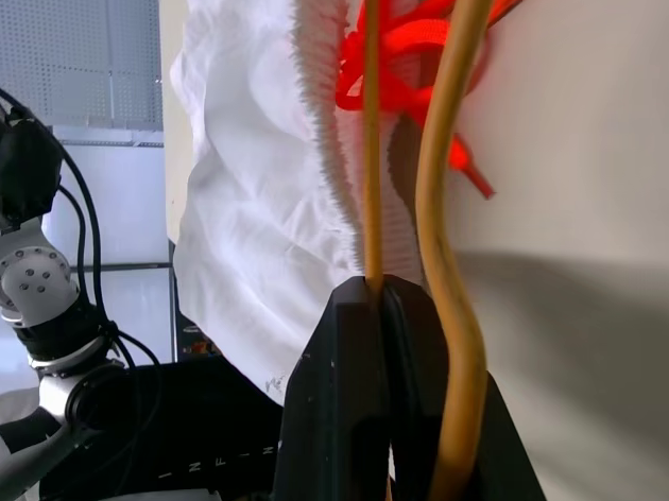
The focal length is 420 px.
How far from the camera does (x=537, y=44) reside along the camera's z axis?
102 millimetres

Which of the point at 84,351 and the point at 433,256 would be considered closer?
the point at 433,256

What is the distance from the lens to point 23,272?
30.4 centimetres

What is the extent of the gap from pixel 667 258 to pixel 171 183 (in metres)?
0.476

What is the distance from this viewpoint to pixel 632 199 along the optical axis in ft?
0.277

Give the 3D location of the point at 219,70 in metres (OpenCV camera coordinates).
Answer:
(-0.058, -0.091, 0.209)

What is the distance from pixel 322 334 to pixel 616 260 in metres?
0.065

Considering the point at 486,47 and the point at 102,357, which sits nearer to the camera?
the point at 486,47

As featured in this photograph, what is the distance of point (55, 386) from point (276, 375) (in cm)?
27.7

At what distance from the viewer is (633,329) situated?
8.7 centimetres

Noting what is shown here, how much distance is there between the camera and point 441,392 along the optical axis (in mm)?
61

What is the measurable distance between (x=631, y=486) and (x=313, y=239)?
0.333 ft

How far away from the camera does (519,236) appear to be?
10.6cm

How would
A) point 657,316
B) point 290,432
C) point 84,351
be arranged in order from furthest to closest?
point 84,351 → point 657,316 → point 290,432

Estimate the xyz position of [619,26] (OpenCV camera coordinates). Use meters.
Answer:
(0.059, -0.046, 0.086)

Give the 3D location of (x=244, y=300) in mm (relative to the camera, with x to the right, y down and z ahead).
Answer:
(-45, 26, 211)

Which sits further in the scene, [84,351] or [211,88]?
[84,351]

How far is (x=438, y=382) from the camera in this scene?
0.204 ft

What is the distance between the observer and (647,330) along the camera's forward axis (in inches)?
3.34

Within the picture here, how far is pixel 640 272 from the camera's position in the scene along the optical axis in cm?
8.5

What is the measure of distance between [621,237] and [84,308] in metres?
0.377

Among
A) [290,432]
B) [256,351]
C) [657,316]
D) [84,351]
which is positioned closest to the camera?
[290,432]
